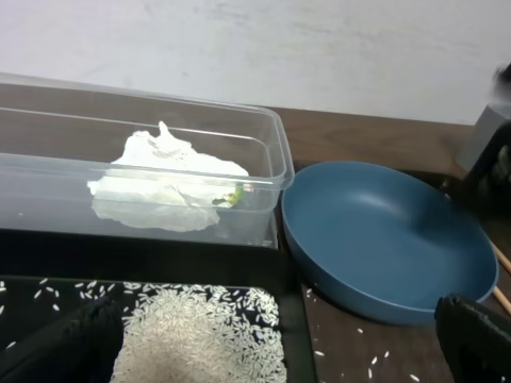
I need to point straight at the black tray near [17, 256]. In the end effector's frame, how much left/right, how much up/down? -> Move 7.5 in left and 3.2 in down.
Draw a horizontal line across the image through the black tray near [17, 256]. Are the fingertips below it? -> Yes.
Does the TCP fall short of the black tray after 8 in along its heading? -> No.
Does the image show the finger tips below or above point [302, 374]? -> The finger tips appear above point [302, 374] in the image.
